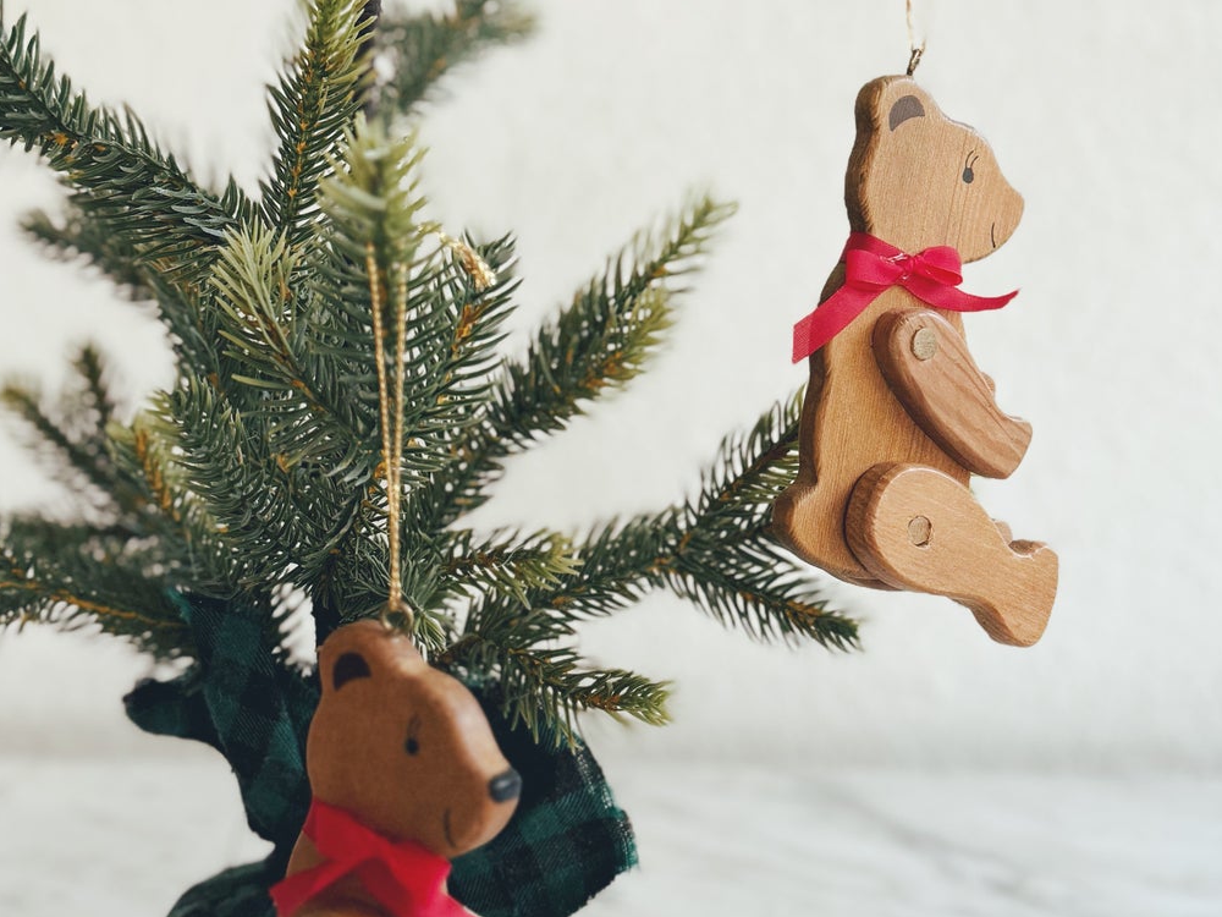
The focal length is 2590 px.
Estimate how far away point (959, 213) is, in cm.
42.7
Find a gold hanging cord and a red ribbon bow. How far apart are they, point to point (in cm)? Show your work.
Gold hanging cord: pixel (389, 427), depth ≈ 39.0 cm
Red ribbon bow: pixel (389, 883), depth ≈ 37.7 cm
Gap in the image plane ≈ 6.7 cm
Depth gap = 39.0 - 37.7 = 1.3 cm
Straight-line distance = sqrt(gap in the image plane^2 + depth gap^2) = sqrt(6.7^2 + 1.3^2) = 6.8 cm
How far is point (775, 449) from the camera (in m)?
0.445
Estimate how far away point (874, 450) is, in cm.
41.9
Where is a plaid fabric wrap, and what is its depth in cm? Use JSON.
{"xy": [278, 803], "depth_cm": 44.5}
